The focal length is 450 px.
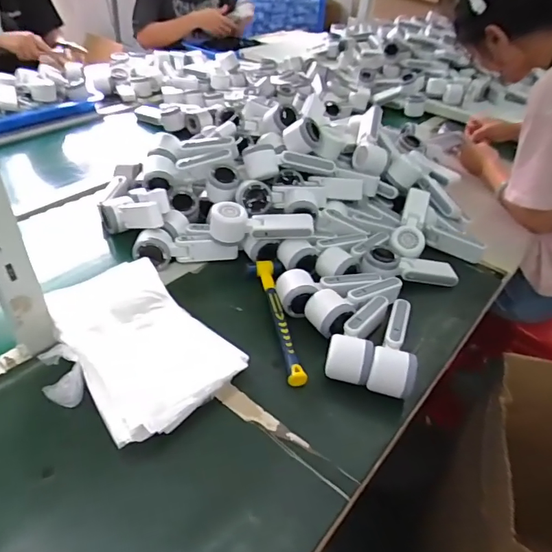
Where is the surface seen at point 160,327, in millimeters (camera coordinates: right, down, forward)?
(-147, 66, 574)

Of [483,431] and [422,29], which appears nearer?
[483,431]

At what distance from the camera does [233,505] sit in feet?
1.494

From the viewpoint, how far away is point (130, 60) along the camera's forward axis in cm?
153.0

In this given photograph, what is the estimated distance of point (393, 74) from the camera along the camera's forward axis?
1.484m

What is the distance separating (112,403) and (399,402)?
0.345 metres

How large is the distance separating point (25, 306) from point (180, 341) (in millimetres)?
185

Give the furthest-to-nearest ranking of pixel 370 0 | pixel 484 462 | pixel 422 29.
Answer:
pixel 370 0, pixel 422 29, pixel 484 462

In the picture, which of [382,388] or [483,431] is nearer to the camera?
[382,388]

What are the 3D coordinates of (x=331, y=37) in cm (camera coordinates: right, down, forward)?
(22.2, -94.5, 178.5)

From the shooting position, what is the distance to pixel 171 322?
584mm

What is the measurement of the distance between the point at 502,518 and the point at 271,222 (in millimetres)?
562

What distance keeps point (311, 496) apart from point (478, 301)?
438 millimetres

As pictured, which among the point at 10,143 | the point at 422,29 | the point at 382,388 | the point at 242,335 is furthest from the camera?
the point at 422,29

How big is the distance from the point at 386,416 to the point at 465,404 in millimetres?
371

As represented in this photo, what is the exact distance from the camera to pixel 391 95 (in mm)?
1385

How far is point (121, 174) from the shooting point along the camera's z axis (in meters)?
0.897

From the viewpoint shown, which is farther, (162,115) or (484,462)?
(162,115)

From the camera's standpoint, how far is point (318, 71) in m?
1.396

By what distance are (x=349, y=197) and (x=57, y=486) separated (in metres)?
0.648

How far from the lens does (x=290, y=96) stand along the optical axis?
4.389 feet

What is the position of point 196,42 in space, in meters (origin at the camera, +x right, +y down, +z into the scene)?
(-0.345, -1.006, 1.946)

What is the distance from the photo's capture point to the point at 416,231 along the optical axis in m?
0.761
